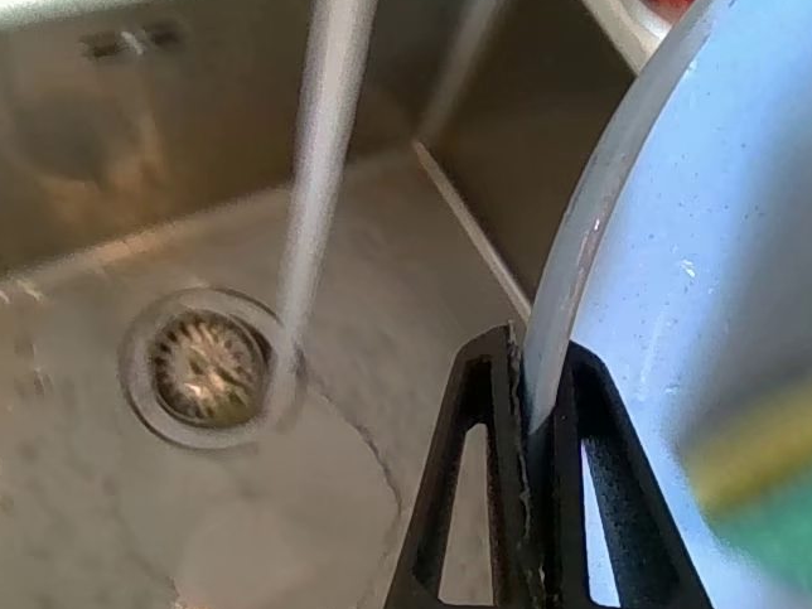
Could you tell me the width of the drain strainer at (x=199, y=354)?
4.0 inches

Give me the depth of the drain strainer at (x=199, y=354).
22.6 inches

